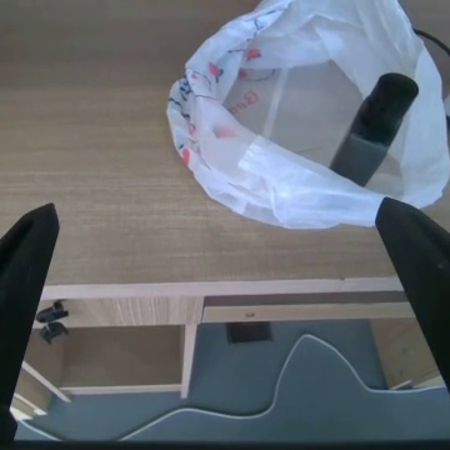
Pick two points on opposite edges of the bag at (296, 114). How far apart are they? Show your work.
Real size ≈ 26.2 cm
Endpoints: (168, 114), (444, 114)
Apparent size = 444 - 168 = 276 px
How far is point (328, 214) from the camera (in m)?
0.333
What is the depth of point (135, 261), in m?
0.374
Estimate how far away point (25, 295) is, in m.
0.106
